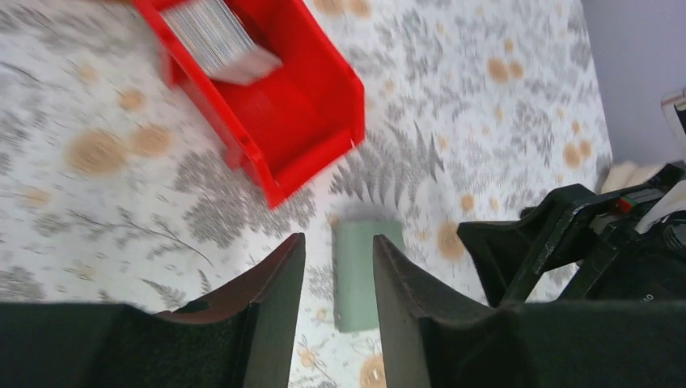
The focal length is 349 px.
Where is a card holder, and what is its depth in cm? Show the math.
Position in the image: (360, 275)
Edge pixels: (368, 219), (371, 329)
Apparent size = √((371 - 368)² + (329 - 219)²) = 110 px
Physical size ≈ 11.2 cm
Distance from the camera = focal length · physical size / apparent size = 349 · 11.2 / 110 = 35.5 cm
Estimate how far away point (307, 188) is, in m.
0.350
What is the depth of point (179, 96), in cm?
31.4
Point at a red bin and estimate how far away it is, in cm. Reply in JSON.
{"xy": [283, 122], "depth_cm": 34.8}
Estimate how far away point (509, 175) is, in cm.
47.4
